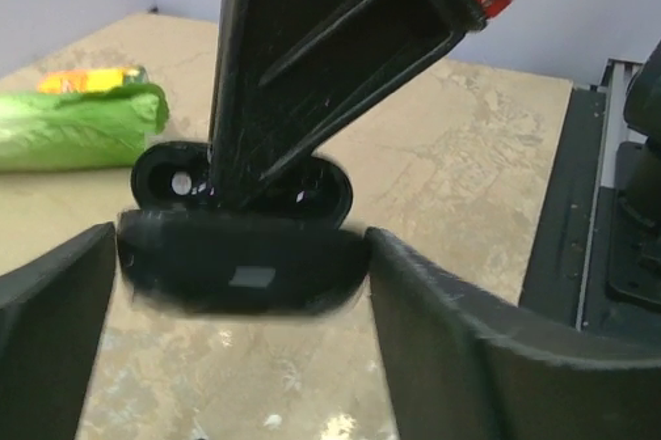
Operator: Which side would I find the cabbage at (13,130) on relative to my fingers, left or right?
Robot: left
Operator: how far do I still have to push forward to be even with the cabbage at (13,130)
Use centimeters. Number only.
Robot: 26.2
